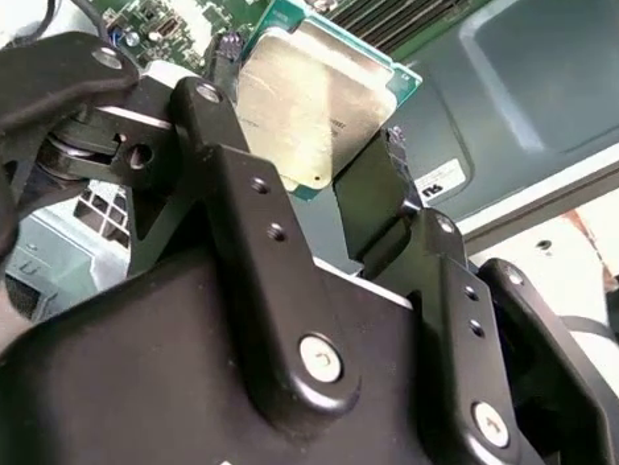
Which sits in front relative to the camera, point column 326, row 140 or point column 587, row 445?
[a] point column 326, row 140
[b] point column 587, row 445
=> b
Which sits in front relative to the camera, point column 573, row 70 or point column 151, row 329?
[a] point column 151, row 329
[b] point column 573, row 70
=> a
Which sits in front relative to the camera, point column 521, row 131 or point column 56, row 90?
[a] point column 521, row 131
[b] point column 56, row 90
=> b
